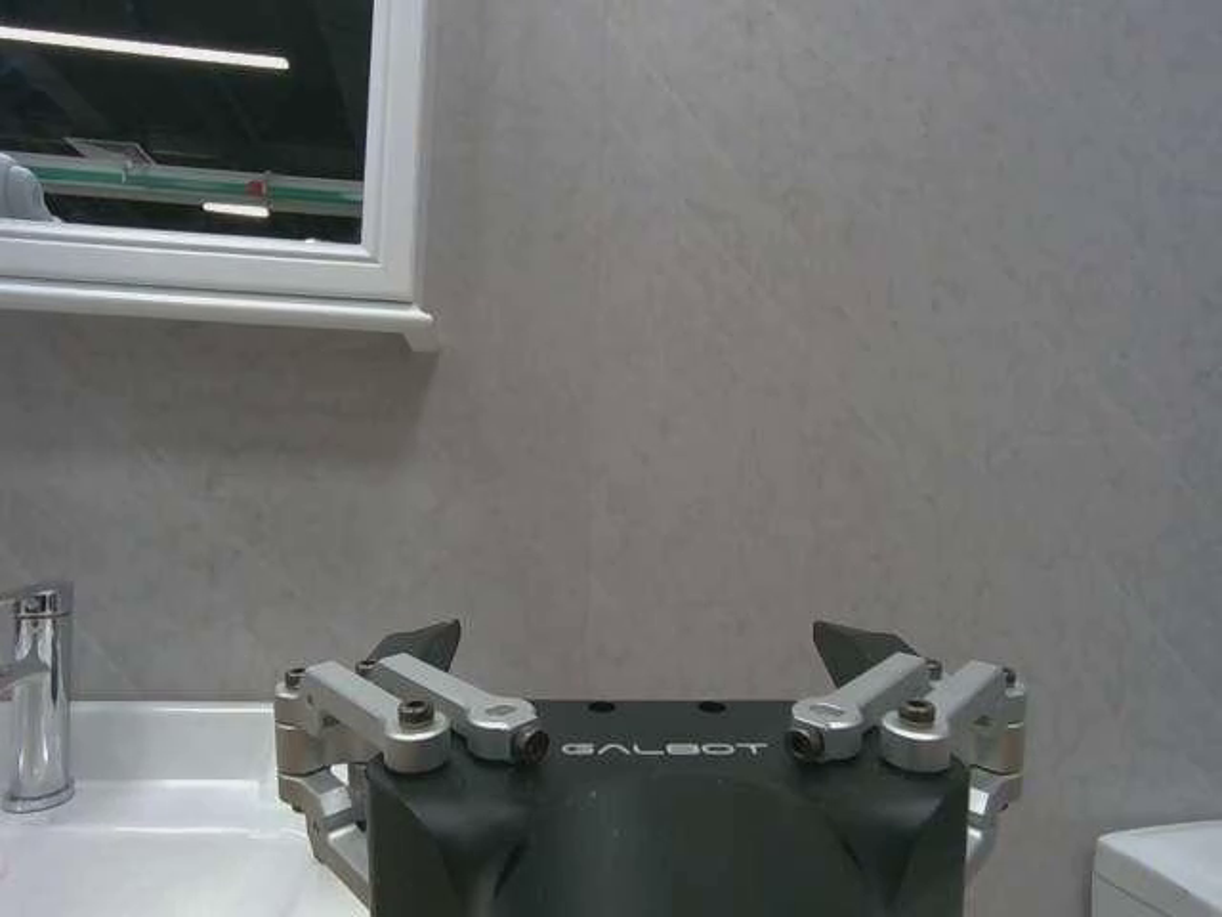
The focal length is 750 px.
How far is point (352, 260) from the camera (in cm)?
66.4
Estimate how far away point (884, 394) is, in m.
0.848
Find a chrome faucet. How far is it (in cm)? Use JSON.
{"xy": [41, 669], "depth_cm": 63.1}
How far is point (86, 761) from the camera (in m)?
0.689
